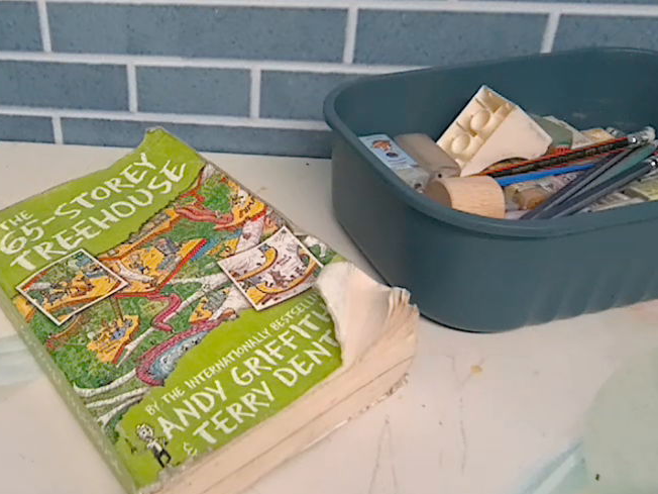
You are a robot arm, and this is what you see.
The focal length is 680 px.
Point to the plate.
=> I don't see any plate in this image.
So how far away from us is the blue tray located at [584, 262] in this picture in metres? No need to be exact.
=> 0.33 meters
What is the distance between the camera and the point at [652, 40] in metres? No need to be exact.
=> 0.47 meters
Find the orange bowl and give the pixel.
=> This image doesn't seem to have an orange bowl in it.
Point to a green paperback book.
=> [165, 305]
